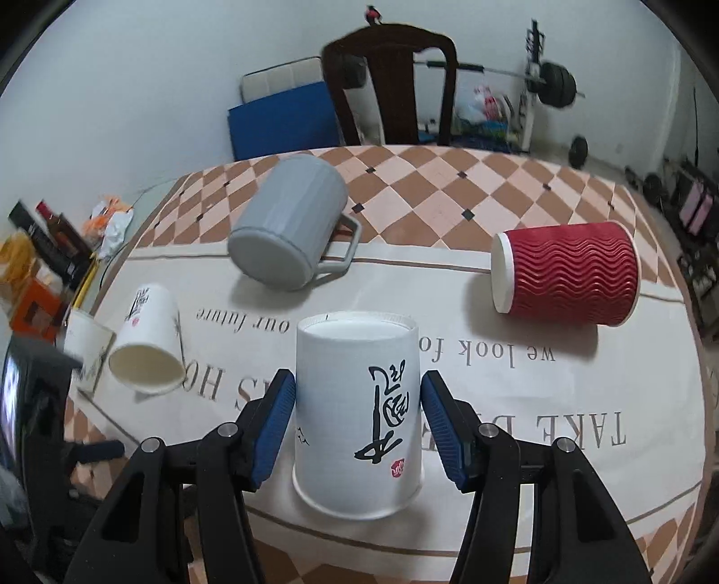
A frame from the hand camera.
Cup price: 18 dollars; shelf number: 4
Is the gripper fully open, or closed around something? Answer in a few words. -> Closed around a white cup
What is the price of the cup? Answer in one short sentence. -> The cup costs 18 dollars.
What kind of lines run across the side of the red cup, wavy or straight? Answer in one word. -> Wavy
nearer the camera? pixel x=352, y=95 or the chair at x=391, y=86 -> the chair at x=391, y=86
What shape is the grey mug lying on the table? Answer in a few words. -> A cylinder with a handle
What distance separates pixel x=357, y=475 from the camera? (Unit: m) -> ~0.098m
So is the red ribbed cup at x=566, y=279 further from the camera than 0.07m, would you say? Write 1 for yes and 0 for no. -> 1
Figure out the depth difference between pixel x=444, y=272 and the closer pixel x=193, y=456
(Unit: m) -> ~0.157m
